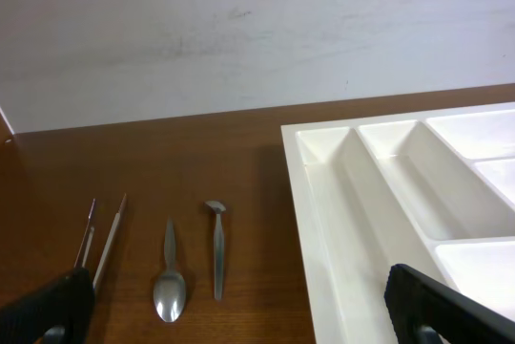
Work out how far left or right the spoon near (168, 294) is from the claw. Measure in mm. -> 62 mm to the left
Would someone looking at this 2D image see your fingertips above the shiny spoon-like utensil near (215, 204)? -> no
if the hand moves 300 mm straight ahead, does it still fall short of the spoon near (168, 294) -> no
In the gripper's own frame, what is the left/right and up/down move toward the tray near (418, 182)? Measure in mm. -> 210 mm to the right; 101 mm down
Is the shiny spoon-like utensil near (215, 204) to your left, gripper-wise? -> yes
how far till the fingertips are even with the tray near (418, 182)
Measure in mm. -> about 256 mm
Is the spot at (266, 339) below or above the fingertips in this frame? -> below
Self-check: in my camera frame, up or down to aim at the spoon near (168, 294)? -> down
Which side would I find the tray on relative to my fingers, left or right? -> right
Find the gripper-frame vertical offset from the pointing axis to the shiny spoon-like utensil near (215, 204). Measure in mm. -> 127 mm down
